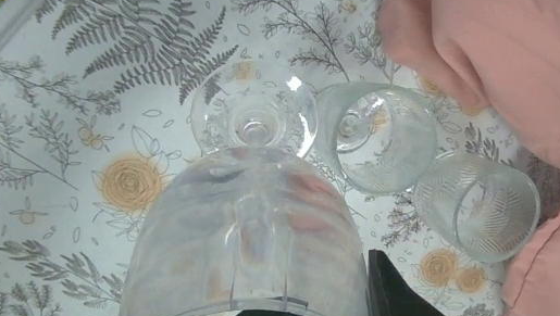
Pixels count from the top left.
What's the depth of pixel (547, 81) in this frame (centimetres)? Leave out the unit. 30
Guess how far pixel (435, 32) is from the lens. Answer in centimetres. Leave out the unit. 31
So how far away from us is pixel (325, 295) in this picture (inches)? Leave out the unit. 4
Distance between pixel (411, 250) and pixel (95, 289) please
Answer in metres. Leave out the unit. 0.27
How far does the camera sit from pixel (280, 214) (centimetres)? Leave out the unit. 13
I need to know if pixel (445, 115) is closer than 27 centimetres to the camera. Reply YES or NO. NO
